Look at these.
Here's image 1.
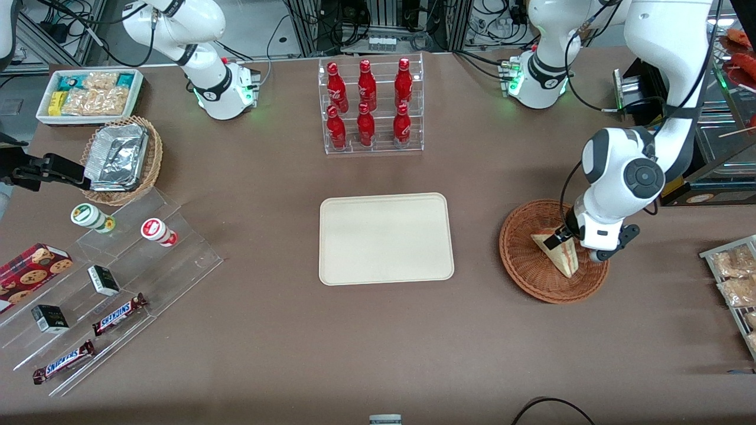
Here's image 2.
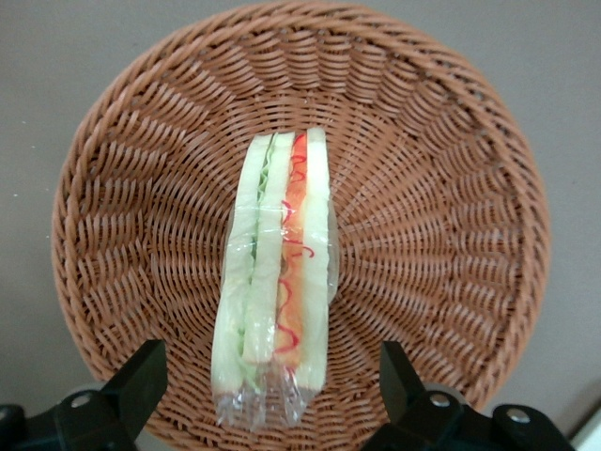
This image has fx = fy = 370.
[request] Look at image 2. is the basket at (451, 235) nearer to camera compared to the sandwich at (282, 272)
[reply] nope
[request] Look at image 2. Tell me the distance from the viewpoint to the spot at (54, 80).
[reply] around 25.1 centimeters
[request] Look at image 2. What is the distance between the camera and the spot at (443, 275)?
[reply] around 25.6 centimeters
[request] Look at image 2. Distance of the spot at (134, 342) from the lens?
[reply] around 24.8 centimeters
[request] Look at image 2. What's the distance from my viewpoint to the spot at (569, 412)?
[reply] around 29.2 centimeters
